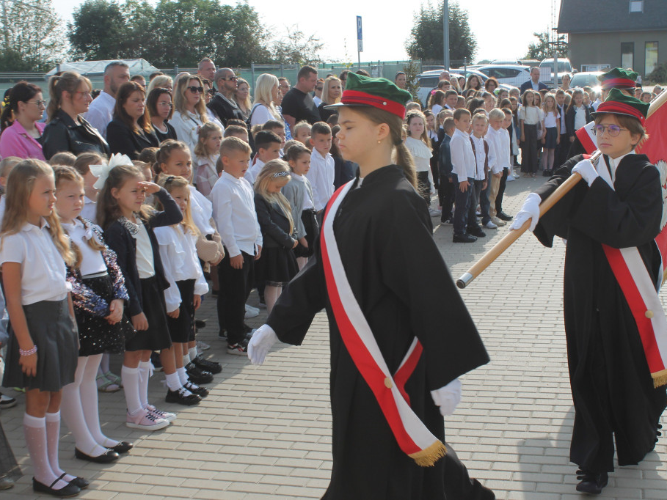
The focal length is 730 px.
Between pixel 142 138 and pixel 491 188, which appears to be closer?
pixel 142 138

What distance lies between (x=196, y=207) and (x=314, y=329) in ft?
5.93

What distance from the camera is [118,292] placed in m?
4.47

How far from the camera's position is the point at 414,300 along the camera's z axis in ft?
9.23

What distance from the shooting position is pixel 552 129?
16.4m

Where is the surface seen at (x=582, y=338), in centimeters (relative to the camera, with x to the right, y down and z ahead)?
(139, 49, 404)

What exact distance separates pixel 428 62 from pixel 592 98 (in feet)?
79.7

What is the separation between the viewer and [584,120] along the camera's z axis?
53.0 feet

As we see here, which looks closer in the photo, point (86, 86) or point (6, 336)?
point (6, 336)

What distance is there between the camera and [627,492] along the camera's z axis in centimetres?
385

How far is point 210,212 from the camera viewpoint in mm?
6155

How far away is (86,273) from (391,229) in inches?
88.6

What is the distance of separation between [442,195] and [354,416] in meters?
9.30

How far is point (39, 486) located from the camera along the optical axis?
403 centimetres

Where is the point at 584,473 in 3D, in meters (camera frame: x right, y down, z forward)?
(1.33, 1.19, 3.85)

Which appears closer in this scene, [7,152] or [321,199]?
[7,152]

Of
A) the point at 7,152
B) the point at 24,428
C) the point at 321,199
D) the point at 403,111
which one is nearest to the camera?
the point at 403,111

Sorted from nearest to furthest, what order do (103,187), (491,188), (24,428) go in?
1. (24,428)
2. (103,187)
3. (491,188)

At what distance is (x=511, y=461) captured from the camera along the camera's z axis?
4.20 m

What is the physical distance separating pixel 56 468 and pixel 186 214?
2121 millimetres

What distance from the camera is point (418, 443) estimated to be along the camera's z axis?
2904mm

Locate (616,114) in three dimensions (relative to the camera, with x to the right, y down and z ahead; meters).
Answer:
(1.58, -0.76, 4.06)

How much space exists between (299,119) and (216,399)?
5.60 meters
